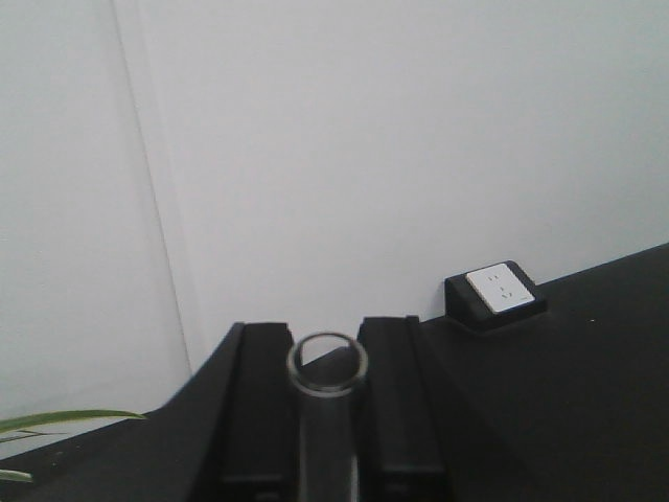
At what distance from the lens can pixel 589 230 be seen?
1.036 m

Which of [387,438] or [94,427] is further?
[94,427]

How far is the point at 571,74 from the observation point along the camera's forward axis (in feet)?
3.059

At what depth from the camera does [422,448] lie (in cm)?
7.9

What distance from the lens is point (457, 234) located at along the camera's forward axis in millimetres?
895

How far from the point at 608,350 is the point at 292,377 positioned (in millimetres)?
802

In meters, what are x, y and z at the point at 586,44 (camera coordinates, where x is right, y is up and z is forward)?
(0.472, 0.330, 0.932)

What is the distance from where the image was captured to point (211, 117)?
0.676m

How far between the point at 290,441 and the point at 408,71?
2.526 feet

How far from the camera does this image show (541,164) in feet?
3.107

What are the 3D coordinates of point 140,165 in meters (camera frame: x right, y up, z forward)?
(-0.231, 0.079, 0.650)

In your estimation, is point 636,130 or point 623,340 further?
point 636,130

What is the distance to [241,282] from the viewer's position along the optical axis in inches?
29.22

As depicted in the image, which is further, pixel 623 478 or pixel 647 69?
pixel 647 69

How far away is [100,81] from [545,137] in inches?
29.08

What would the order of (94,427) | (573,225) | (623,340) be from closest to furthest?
(94,427) → (623,340) → (573,225)

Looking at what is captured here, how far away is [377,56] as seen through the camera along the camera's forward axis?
2.502ft

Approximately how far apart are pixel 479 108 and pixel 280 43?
1.183 ft

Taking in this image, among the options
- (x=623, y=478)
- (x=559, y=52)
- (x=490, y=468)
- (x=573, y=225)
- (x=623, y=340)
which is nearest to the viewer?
(x=490, y=468)

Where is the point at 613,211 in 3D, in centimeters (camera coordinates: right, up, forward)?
(58.8, 3.3, 105.7)

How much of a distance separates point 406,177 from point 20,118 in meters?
0.535

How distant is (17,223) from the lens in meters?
0.605
